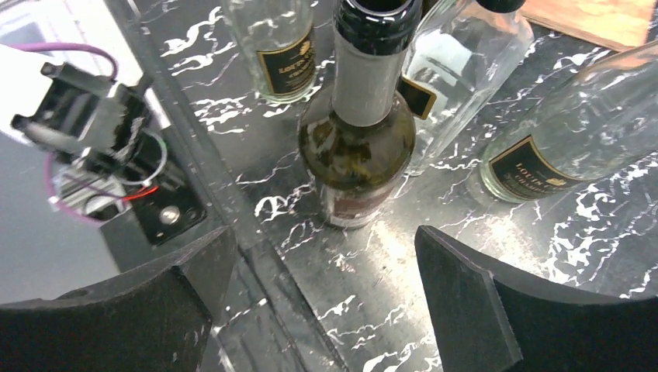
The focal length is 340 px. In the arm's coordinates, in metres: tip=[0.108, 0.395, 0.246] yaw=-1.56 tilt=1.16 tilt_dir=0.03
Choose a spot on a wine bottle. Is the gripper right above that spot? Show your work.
Wine bottle: at (357, 131)
Spot straight below the gripper: (333, 266)
Gap right in the picture ≈ 0.017 m
Gap up in the picture ≈ 0.051 m
Picture right, in the arm's axes = (cos(yaw), sin(yaw)) = (cos(-1.56), sin(-1.56)) = (0.011, -1.000)
Picture up, in the arm's axes = (-sin(yaw), cos(yaw)) = (1.000, 0.011)
Move = gap right × picture right + gap up × picture up = 0.017 × (0.011, -1.000) + 0.051 × (1.000, 0.011) = (0.051, -0.016) m
Target = tip + move = (0.108, 0.395) + (0.051, -0.016) = (0.159, 0.379) m
Distance to move = √(0.051² + (-0.016)²) = 0.053 m
Lined up (within 0.02 m)? 0.053 ≥ 0.02, so no
